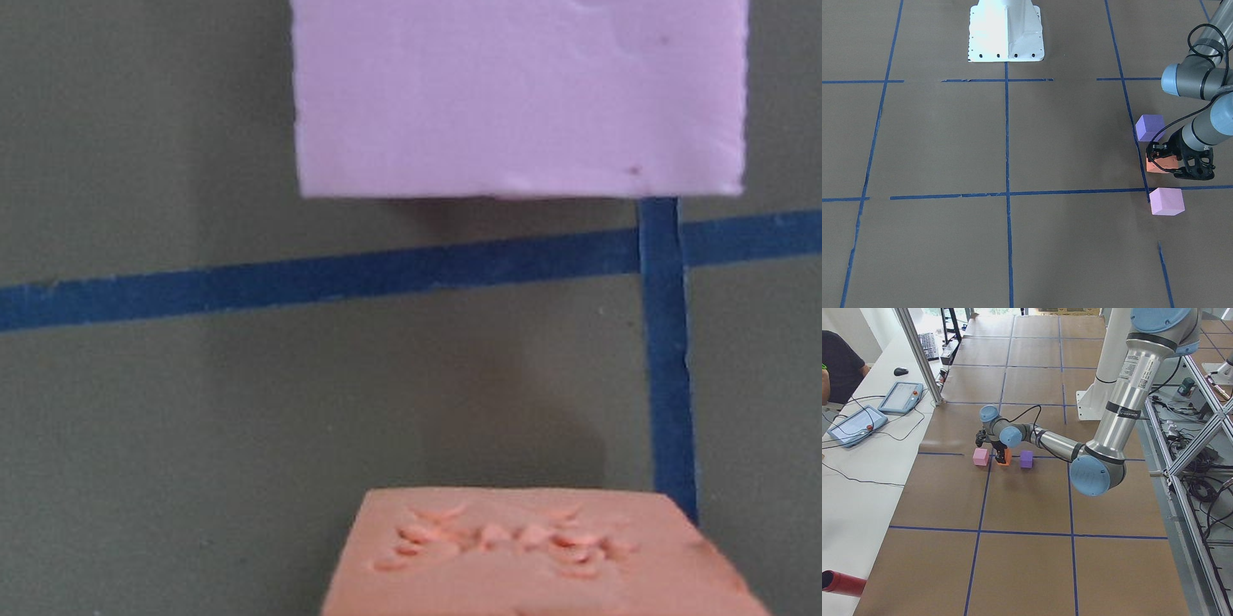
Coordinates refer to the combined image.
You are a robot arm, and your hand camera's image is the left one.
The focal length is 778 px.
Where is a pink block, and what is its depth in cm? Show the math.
Pixel: (518, 25)
Edges: (294, 27), (745, 27)
Size in the image = 745 - 294 = 451 px
Actual size ≈ 6.1 cm
Distance = focal length · actual size / size in the image = 778 · 6.1 / 451 = 10.5 cm
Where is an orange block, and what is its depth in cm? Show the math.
Pixel: (544, 596)
Edges: (334, 574), (738, 574)
Size in the image = 738 - 334 = 404 px
Actual size ≈ 6.2 cm
Distance = focal length · actual size / size in the image = 778 · 6.2 / 404 = 11.9 cm
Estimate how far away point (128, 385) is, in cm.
17.0
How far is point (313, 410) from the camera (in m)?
0.172
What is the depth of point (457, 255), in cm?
16.8
